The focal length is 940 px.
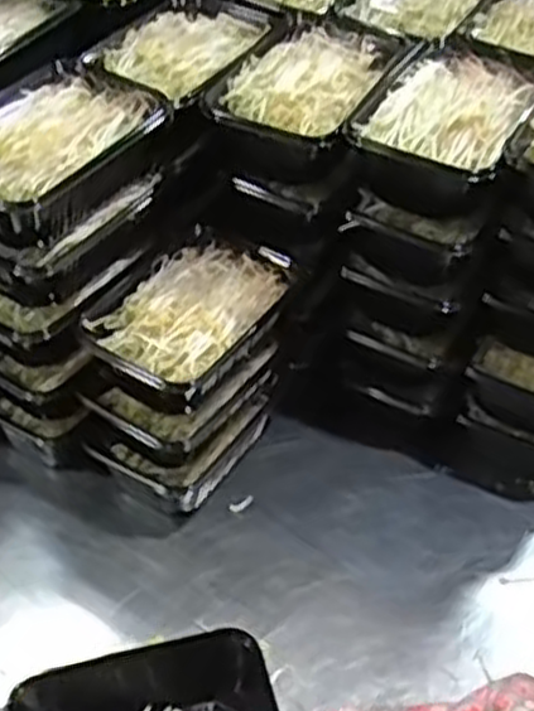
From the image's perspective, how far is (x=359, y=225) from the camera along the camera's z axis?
75.4 centimetres

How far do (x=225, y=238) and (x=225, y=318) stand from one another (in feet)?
0.31

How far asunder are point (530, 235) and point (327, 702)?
0.39 metres

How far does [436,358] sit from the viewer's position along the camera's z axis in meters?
0.84

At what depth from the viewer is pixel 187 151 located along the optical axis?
2.606 ft

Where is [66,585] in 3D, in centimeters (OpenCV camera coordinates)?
(-17.1, 19.6, 79.2)

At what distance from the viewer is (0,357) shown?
81.6 cm

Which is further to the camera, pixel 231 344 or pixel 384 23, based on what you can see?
pixel 384 23

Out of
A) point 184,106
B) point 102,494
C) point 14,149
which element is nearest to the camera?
point 14,149

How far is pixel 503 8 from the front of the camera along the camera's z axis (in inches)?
34.01

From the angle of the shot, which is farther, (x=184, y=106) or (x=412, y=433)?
(x=412, y=433)

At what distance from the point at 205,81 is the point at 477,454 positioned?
16.12 inches

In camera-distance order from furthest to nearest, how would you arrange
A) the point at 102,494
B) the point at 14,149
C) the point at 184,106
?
1. the point at 102,494
2. the point at 184,106
3. the point at 14,149

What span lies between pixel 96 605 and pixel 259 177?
38.3 centimetres

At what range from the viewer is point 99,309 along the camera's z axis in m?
0.77

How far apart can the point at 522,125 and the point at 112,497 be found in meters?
0.47

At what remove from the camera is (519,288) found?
761 millimetres

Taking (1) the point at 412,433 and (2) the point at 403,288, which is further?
(1) the point at 412,433

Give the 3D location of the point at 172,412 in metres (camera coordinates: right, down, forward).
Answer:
(-0.077, 0.047, 0.760)

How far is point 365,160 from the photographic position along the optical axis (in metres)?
0.73

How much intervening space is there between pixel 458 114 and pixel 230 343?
9.84 inches

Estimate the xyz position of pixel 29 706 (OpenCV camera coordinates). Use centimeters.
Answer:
(-16.6, 24.6, 65.2)

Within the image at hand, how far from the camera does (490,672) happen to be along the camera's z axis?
0.74m
